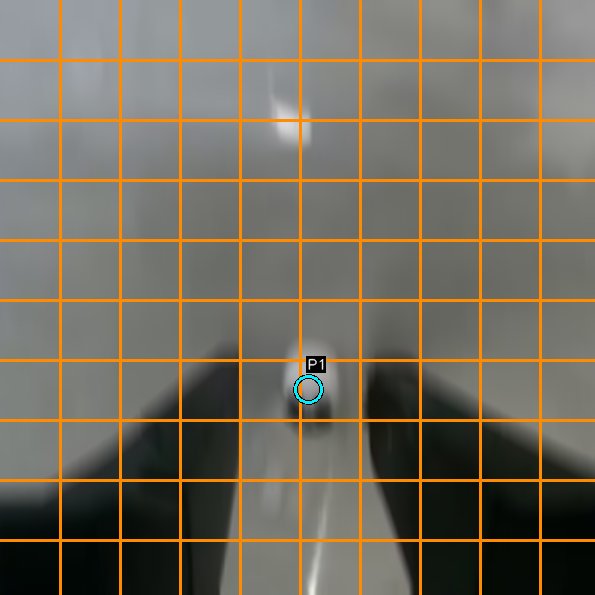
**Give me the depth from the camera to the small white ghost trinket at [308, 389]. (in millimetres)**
103 mm.

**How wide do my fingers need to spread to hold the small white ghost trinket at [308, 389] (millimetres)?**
11 mm.

